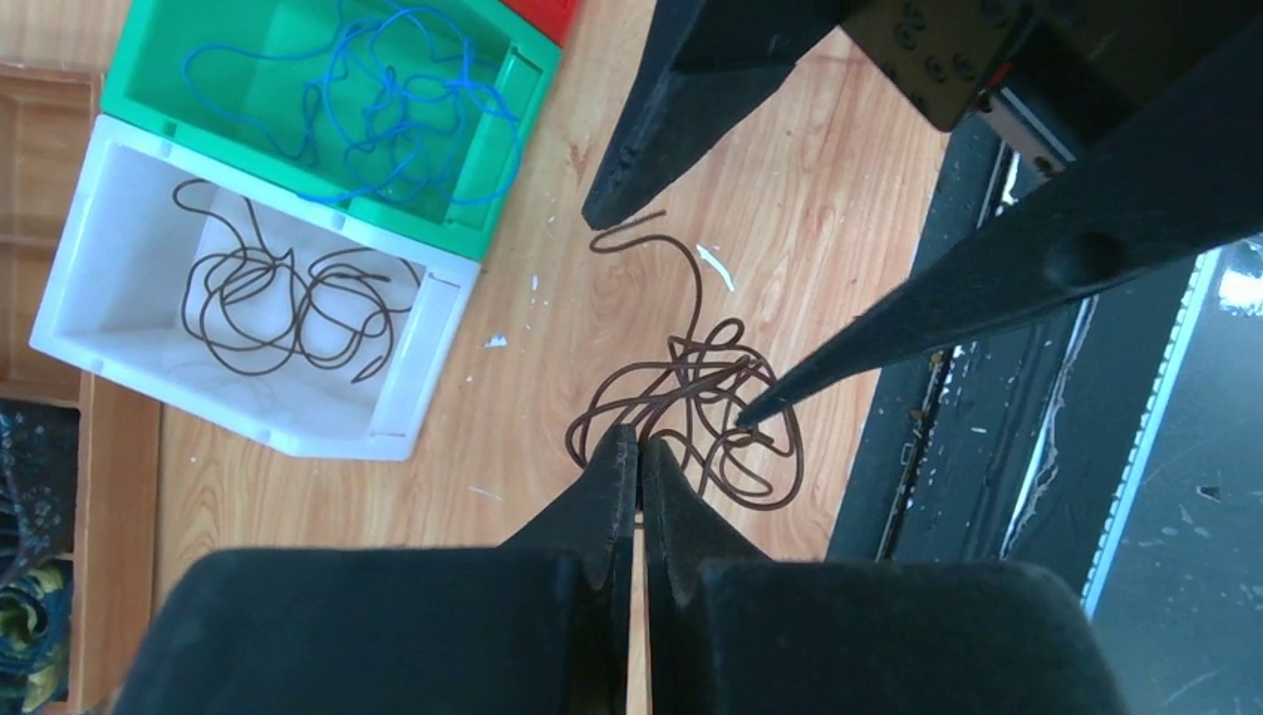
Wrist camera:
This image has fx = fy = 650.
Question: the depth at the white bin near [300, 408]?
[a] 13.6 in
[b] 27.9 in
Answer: [a] 13.6 in

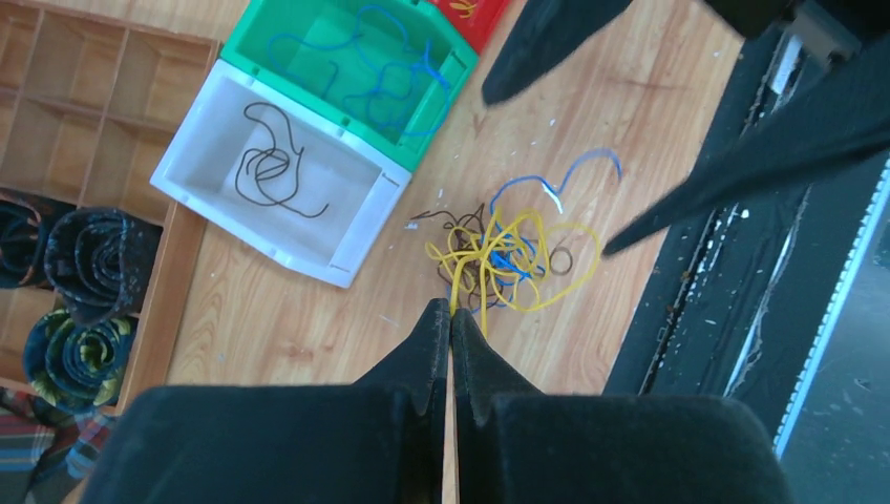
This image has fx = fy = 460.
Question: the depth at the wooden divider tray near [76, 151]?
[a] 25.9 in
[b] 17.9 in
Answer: [b] 17.9 in

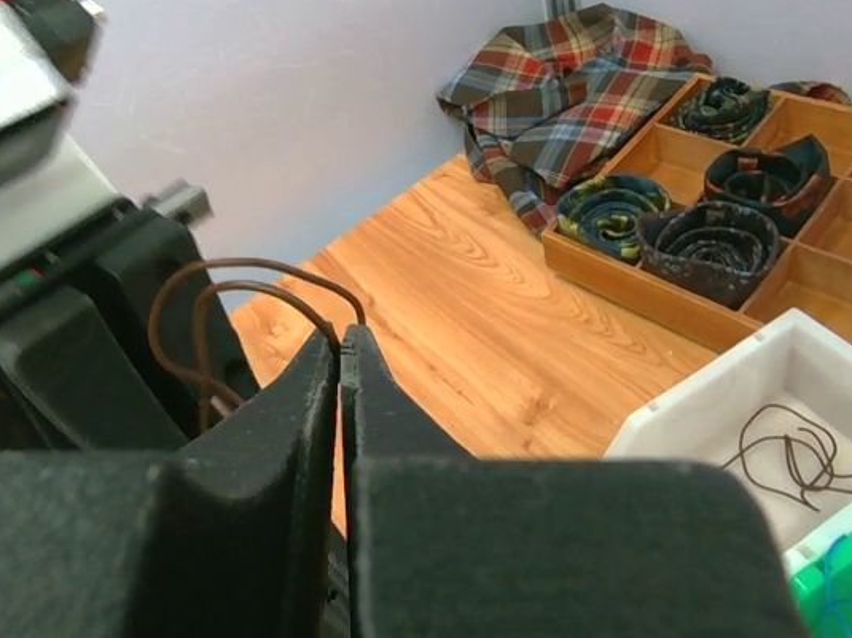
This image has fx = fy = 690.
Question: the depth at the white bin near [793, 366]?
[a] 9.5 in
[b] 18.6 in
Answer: [b] 18.6 in

